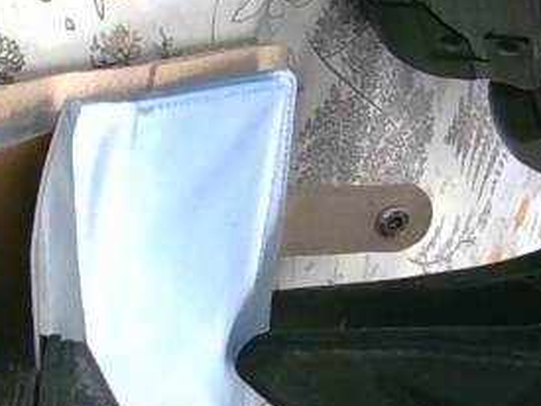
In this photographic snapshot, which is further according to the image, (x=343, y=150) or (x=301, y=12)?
(x=343, y=150)

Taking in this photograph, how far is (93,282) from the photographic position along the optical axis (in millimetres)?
173

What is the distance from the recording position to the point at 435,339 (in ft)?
0.713

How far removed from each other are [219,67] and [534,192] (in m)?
0.397

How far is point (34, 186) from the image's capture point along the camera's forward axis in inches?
6.13

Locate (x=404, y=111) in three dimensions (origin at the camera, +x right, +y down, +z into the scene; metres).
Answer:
(0.046, -0.033, 0.334)

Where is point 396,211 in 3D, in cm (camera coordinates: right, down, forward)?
(3.8, 0.3, 29.0)

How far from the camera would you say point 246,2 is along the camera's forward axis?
0.218 meters

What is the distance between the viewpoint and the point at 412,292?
0.249 m

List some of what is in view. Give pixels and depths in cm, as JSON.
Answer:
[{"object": "pale blue plastic sleeve", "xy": [181, 235], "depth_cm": 19.8}]

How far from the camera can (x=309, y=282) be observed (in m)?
0.295

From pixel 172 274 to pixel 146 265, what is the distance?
1.0 cm

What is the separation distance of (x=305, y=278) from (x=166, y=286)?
0.099 metres

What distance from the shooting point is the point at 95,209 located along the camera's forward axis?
17.1 cm

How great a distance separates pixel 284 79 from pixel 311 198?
6.3 cm

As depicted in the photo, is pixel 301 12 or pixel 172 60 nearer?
pixel 172 60

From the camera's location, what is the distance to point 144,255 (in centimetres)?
18.8

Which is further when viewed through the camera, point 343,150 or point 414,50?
point 343,150
